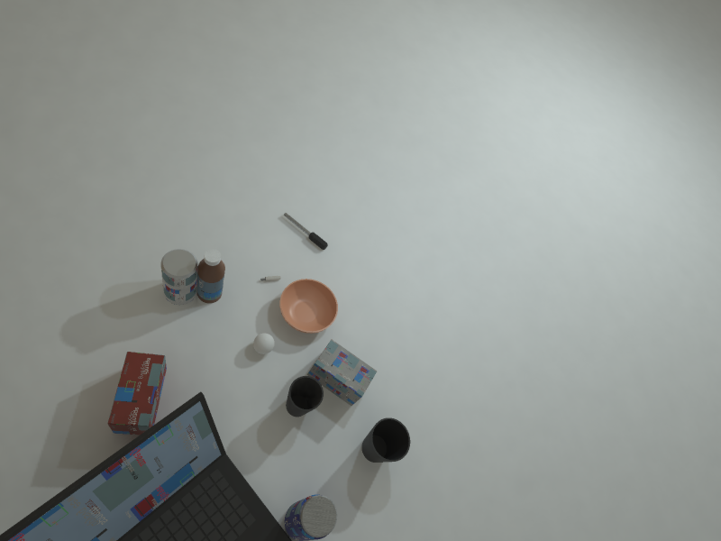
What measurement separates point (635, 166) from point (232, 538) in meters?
1.812

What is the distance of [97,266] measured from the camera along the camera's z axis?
96.2 cm

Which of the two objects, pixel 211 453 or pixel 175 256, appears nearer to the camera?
pixel 211 453

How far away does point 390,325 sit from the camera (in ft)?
3.627

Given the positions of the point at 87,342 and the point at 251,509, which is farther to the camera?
the point at 87,342

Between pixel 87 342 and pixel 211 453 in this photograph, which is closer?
pixel 211 453

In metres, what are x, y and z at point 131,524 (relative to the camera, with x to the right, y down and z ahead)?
(-0.364, 0.403, 0.744)

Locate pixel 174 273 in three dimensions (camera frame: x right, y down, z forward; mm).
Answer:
(-348, 6, 875)

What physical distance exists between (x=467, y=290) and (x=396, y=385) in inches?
13.55

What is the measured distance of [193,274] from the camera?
0.893 metres

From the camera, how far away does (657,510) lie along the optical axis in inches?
42.43

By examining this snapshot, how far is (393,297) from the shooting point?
1147 millimetres

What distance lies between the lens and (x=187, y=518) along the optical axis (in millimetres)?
785

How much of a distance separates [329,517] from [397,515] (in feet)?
0.726

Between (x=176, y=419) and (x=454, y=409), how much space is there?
0.604 meters

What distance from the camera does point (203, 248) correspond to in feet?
3.463

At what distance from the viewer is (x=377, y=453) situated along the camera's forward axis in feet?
2.801
